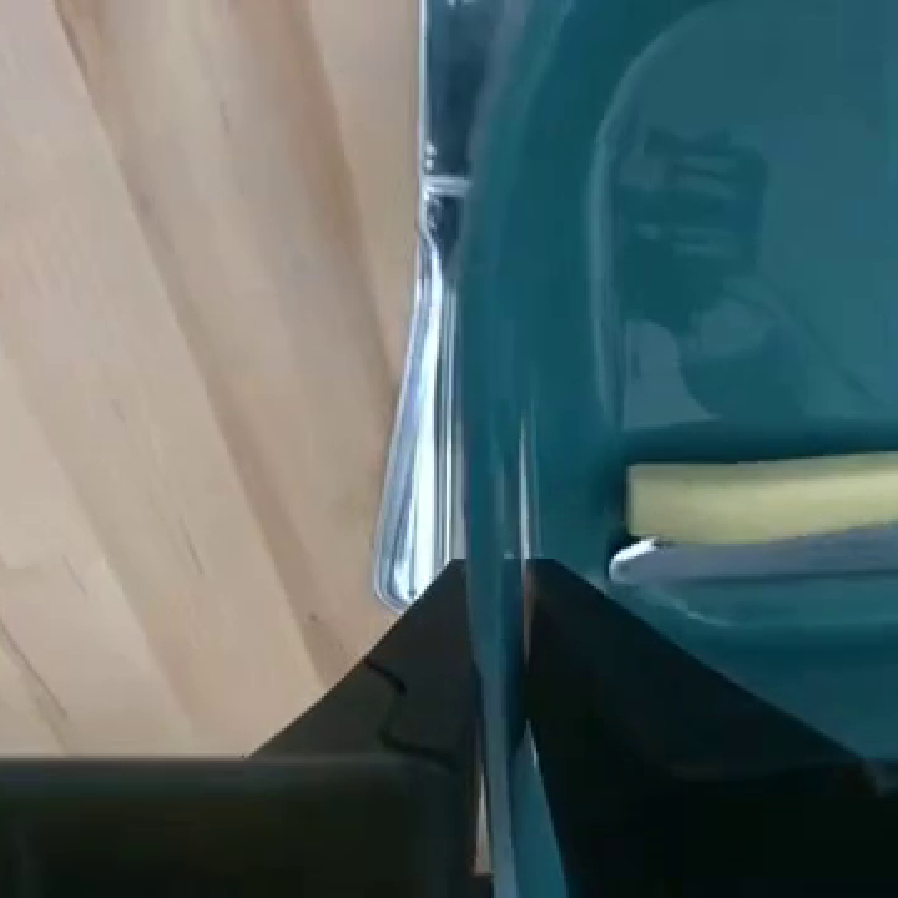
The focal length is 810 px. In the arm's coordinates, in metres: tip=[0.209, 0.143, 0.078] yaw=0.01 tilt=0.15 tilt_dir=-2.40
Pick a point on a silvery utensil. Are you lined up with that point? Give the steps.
Silvery utensil: at (405, 397)
Spot straight below the gripper: (524, 391)
Error right in the picture ≈ -0.027 m
Error up in the picture ≈ -0.008 m
Picture right, in the arm's axes = (cos(yaw), sin(yaw)) = (cos(0.01), sin(0.01)) = (1.000, 0.010)
Picture up, in the arm's axes = (-sin(yaw), cos(yaw)) = (-0.010, 1.000)
Move = error right × picture right + error up × picture up = -0.027 × (1.000, 0.010) + (-0.008) × (-0.010, 1.000) = (-0.027, -0.008) m
New position = tip + move = (0.209, 0.143) + (-0.027, -0.008) = (0.182, 0.135) m
Length of the move = √((-0.027)² + (-0.008)²) = 0.028 m
Lined up (within 0.02 m)? 0.028 ≥ 0.02, so no
